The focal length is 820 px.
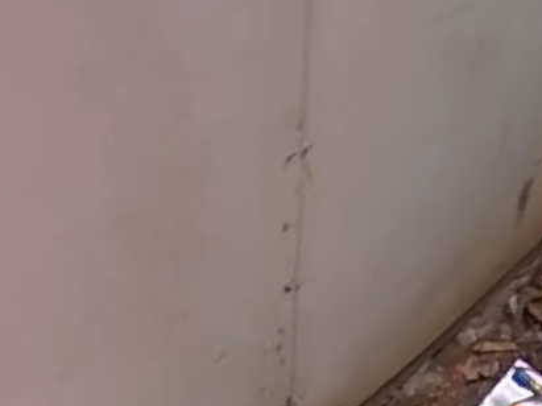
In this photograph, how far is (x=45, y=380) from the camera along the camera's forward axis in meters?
0.752

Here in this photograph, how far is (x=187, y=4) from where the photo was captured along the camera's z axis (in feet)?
1.811

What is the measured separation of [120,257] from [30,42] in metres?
0.350

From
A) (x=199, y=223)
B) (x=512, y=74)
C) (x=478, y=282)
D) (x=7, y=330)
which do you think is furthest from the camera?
(x=478, y=282)

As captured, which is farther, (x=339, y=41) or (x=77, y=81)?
(x=339, y=41)

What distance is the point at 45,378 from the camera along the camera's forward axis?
751mm

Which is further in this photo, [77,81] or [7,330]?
[7,330]

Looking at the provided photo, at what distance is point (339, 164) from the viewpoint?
1.022m

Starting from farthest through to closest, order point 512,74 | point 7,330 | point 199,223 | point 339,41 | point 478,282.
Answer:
1. point 478,282
2. point 512,74
3. point 339,41
4. point 199,223
5. point 7,330

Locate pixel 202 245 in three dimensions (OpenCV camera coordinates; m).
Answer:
(-0.069, 0.043, 0.813)

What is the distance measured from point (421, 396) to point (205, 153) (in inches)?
37.96

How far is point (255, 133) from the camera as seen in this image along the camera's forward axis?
82.5cm

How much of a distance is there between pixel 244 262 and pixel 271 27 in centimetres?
30.8

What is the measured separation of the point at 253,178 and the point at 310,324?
33.2cm

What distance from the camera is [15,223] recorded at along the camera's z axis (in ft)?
1.898

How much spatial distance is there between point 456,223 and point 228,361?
1.800 feet

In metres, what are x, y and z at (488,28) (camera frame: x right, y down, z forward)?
(0.293, -0.236, 1.141)

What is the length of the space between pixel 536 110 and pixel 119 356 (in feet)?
2.823

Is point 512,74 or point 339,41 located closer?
point 339,41

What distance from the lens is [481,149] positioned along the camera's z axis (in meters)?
1.315

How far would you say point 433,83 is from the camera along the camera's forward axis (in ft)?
3.757

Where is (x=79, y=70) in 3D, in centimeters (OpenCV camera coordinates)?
(-9.7, -6.7, 41.2)

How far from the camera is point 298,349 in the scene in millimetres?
1143
